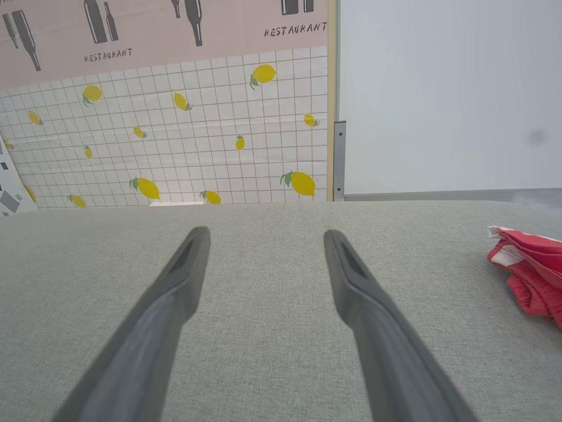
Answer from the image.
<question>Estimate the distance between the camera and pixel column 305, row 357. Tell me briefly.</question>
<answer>About 235 millimetres from the camera.</answer>
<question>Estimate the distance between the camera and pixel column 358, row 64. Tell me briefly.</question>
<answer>About 970 millimetres from the camera.</answer>
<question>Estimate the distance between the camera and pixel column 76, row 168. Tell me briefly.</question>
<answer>About 1061 millimetres from the camera.</answer>
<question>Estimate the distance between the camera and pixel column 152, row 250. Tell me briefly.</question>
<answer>About 380 millimetres from the camera.</answer>
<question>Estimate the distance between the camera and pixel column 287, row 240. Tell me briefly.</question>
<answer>About 384 millimetres from the camera.</answer>
